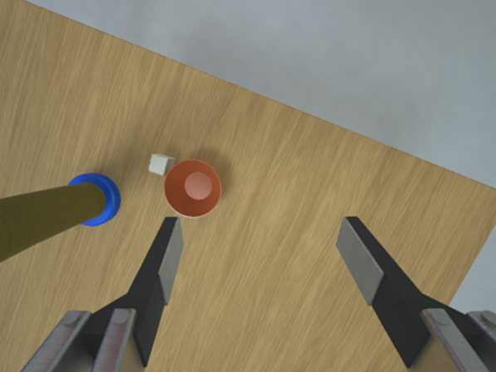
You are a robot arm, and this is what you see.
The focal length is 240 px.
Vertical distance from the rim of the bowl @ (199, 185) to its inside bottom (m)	0.041 meters
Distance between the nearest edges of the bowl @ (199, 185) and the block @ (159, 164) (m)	0.006 meters
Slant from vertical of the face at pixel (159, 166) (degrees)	90 deg
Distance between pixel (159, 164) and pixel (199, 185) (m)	0.073 meters
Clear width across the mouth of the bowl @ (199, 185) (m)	0.086 meters
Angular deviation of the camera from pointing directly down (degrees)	7 deg
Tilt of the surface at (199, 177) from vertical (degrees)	90 deg
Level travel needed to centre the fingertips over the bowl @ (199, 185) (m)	0.094 meters
